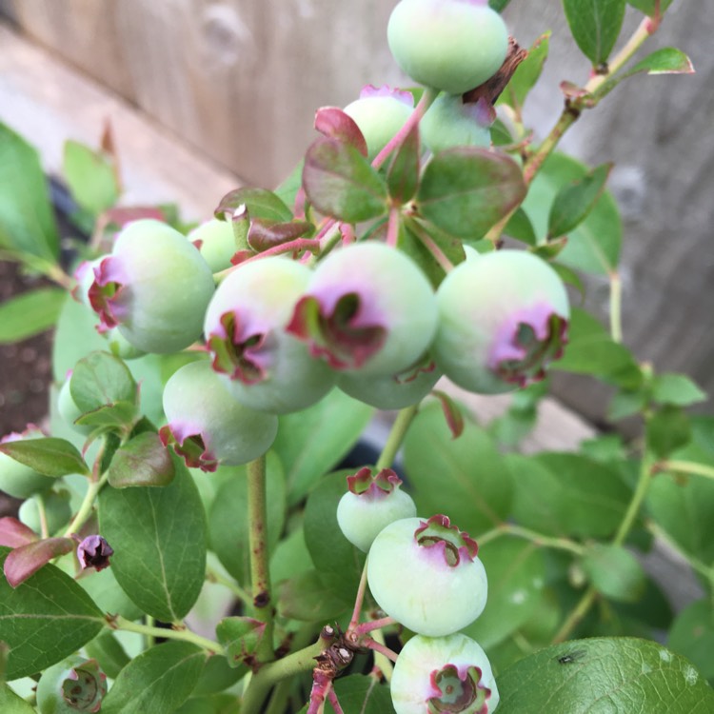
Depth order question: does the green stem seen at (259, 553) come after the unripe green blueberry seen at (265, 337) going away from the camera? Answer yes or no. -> yes
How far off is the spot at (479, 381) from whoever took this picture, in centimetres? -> Maybe 9.5 centimetres.
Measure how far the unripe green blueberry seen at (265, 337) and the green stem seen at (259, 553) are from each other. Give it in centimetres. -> Around 4.5 centimetres, point to point.
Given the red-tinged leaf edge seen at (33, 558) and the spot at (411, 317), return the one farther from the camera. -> The red-tinged leaf edge seen at (33, 558).
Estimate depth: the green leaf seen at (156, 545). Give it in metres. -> Close to 0.134 metres.
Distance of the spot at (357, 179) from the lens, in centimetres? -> About 10.0 centimetres from the camera.
